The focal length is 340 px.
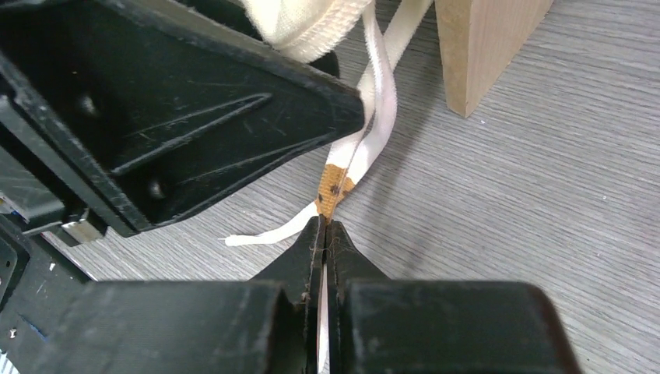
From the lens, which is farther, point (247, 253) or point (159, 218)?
point (247, 253)

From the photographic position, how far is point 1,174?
0.082 m

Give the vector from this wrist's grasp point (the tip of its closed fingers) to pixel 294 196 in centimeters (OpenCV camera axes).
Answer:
(-2.2, -1.1, 7.9)

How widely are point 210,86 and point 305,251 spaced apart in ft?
0.181

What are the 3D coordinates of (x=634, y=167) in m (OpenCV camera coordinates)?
(0.149, -0.010, 0.164)

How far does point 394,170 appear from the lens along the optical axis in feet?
0.677

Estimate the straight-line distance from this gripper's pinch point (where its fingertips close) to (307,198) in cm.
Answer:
7.8

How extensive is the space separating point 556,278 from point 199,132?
18.2 centimetres

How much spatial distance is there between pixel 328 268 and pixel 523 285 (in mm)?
62

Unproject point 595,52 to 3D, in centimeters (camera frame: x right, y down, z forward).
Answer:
(13.8, -7.1, 17.5)

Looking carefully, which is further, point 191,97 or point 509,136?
point 509,136

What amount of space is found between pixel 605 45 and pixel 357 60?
135 millimetres

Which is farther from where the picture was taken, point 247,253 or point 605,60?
point 247,253

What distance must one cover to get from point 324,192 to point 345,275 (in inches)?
2.37

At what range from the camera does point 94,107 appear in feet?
0.279

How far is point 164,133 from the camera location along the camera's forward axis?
0.097 m

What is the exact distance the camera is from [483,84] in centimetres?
17.0

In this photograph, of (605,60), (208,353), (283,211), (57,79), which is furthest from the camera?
(283,211)

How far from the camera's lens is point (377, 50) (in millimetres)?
133

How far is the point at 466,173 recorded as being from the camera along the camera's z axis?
19.2cm

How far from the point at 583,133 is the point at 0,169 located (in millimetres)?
232

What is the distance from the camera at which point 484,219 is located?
7.32 inches

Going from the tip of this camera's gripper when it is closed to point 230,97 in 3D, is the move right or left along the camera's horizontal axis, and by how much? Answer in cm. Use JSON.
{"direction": "left", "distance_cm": 2.7}

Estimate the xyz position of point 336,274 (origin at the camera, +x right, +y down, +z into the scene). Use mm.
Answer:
(1, 22, 85)

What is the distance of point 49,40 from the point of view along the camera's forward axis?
0.075 metres

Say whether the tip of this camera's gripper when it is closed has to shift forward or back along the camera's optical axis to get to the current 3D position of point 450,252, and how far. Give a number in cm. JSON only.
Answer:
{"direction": "forward", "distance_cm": 4.1}

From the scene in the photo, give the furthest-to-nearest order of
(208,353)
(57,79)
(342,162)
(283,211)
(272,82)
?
(283,211) > (342,162) > (272,82) > (57,79) > (208,353)
